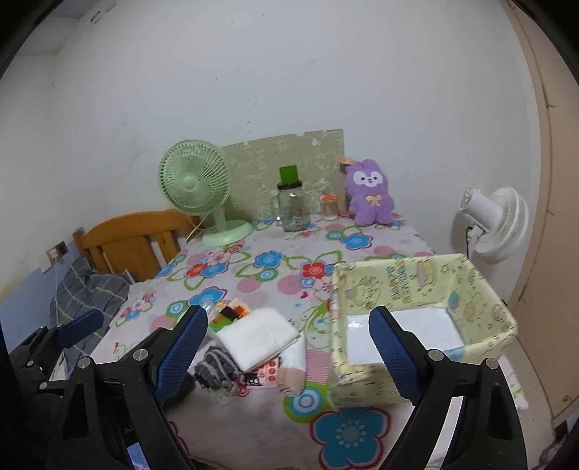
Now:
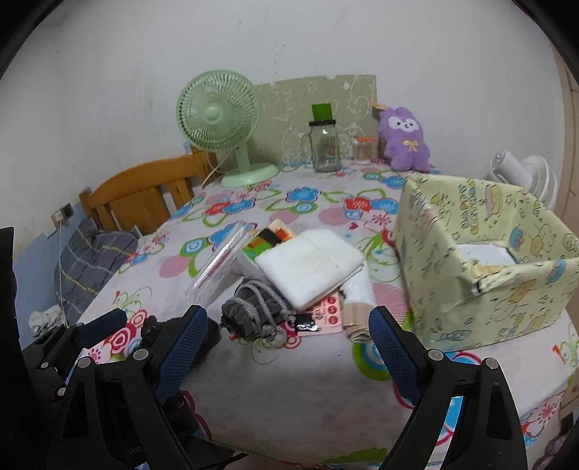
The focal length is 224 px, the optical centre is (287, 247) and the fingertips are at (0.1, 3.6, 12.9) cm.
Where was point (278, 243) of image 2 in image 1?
[236, 318]
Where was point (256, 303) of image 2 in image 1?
[216, 366]
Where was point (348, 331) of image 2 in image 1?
[280, 387]
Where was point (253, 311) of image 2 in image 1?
[214, 372]
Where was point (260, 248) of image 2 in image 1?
[221, 323]
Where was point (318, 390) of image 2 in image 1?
[256, 426]
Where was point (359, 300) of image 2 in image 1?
[290, 366]
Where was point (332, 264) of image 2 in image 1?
[271, 339]
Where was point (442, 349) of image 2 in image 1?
[348, 406]
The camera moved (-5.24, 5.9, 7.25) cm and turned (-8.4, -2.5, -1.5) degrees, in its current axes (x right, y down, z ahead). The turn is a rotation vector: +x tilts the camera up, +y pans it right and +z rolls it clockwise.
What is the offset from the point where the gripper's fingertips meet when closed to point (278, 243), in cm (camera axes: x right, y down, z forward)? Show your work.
Match in image 1: (236, 318)
Lens distortion: too large to triangulate
Estimated depth ≈ 24.9 cm
Right of the camera = (x - centre x) * depth / focal length = (278 - 287) * 24.9 / 224 = -1.0 cm
Down from the camera = (y - centre y) * depth / focal length = (243 - 247) * 24.9 / 224 = -0.4 cm
Offset = (right, down, depth) - fingertips = (-1.0, -0.4, 24.9) - (0.1, 3.6, 12.9) = (-1.1, -4.0, 12.0) cm
If I closed now, would that point be between the fingertips? no
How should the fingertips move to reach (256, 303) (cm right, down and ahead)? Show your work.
Match in image 1: (216, 366)
Lens distortion: too large to triangulate
Estimated depth ≈ 18.6 cm
Right of the camera ≈ -2.7 cm
Down from the camera ≈ 4.8 cm
Offset = (right, down, depth) - fingertips = (-2.7, 4.8, 18.6) - (0.1, 3.6, 12.9) = (-2.8, 1.2, 5.7) cm
If I closed now, would that point be between the fingertips? no
